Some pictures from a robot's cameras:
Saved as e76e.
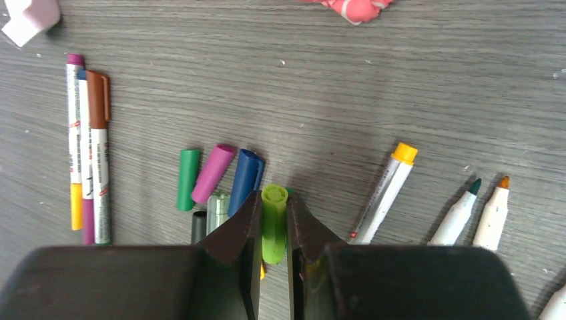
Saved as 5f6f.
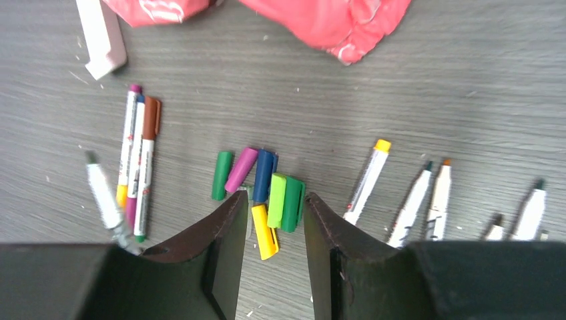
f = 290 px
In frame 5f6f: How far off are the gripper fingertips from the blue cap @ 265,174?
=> About 0.076 m.
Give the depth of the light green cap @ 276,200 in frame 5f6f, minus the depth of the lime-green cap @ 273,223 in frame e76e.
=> 0.091 m.
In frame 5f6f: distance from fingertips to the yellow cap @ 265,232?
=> About 0.083 m.
